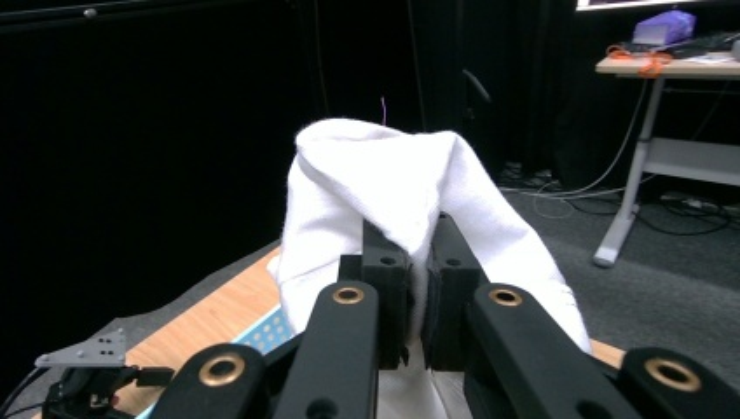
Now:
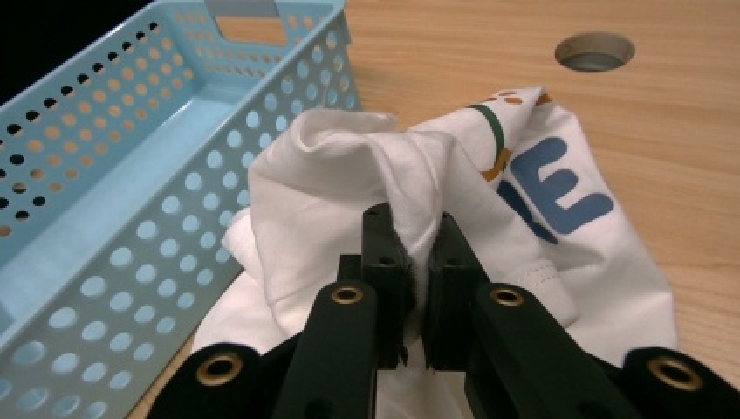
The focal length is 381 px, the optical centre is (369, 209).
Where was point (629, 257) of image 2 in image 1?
out of view
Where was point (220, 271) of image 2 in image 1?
out of view
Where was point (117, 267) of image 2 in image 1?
out of view
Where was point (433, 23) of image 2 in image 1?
hidden
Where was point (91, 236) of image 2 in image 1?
out of view
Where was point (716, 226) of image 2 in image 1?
out of view
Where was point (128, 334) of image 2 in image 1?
out of view
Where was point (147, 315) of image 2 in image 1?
out of view
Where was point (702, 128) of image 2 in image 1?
out of view
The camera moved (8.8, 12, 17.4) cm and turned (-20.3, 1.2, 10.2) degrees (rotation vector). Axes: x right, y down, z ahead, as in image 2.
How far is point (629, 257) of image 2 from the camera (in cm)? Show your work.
In image 1: out of view, so can't triangulate
Estimated depth ≈ 14.1 cm
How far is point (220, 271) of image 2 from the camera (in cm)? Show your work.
In image 1: out of view, so can't triangulate
Estimated depth ≈ 21.2 cm
